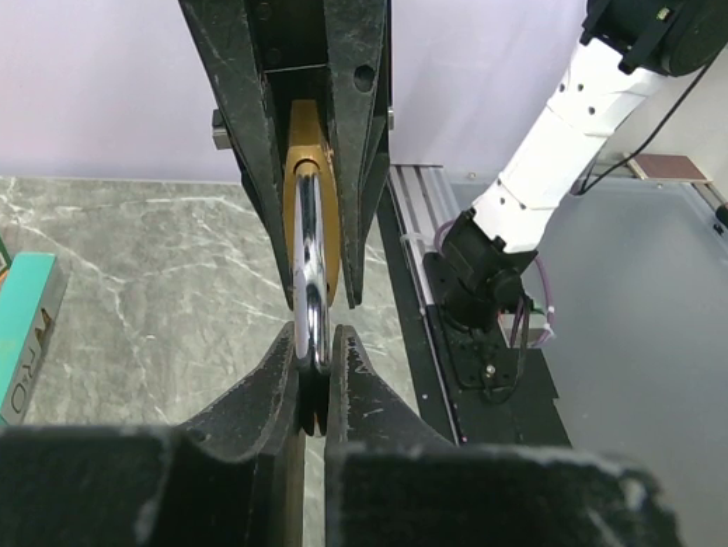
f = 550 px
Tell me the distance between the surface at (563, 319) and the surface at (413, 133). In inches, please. 13.4
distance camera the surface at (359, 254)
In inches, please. 7.8
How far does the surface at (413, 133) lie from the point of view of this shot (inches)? 32.1
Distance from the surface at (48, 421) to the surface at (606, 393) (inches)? 22.9
